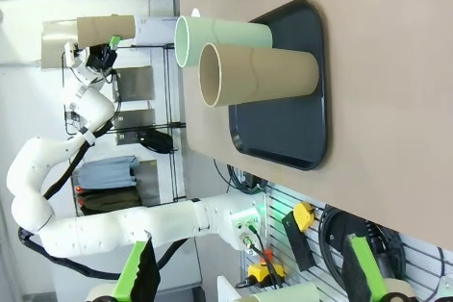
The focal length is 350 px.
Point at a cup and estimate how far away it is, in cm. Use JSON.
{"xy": [195, 32], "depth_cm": 52.2}
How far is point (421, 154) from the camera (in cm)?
34.6
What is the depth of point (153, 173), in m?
4.33
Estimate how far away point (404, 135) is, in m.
0.37
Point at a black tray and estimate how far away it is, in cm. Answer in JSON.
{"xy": [283, 131], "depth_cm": 60.3}
